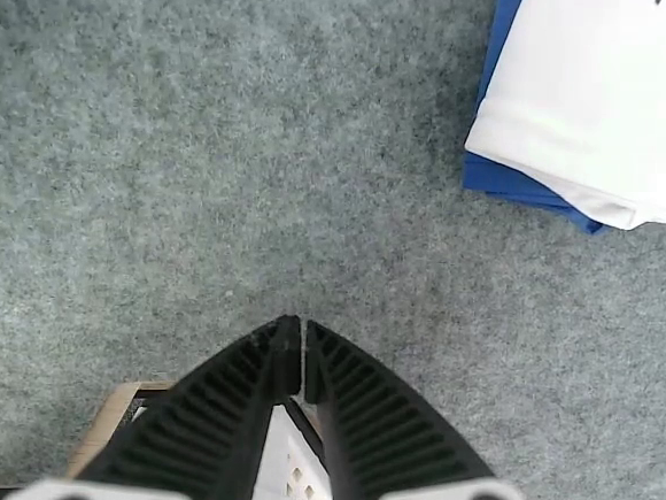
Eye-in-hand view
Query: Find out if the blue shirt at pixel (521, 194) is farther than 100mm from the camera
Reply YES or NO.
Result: YES
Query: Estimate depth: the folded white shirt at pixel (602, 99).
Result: 166mm, roughly.
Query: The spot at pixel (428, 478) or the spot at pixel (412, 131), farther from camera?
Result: The spot at pixel (412, 131).
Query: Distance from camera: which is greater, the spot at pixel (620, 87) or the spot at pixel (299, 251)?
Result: That's the spot at pixel (299, 251).
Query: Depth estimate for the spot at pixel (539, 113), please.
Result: About 167mm from the camera.
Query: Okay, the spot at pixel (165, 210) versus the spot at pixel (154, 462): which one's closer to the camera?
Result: The closer one is the spot at pixel (154, 462).
